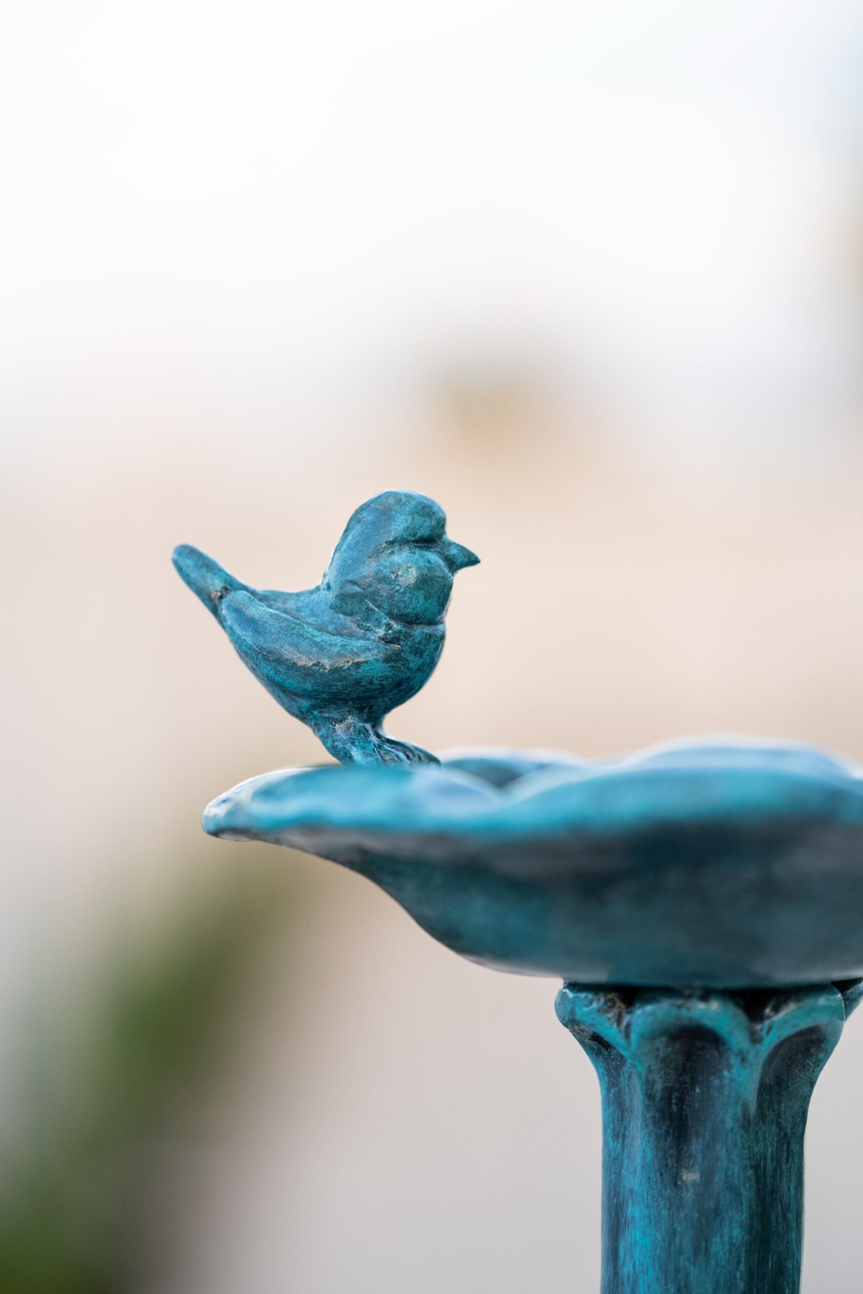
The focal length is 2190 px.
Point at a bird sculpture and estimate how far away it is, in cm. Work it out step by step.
Location: (347, 625)
Endpoints: (272, 695), (445, 532)
Size in pixels = sqrt((445 - 272)^2 + (695 - 532)^2) = 238 px
Real size ≈ 8.0 cm
Depth = focal length * real size / size in pixels = 2190 * 8.0 / 238 = 73.6 cm
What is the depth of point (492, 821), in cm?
60.5
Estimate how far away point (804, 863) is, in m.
0.607
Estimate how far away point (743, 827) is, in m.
0.591
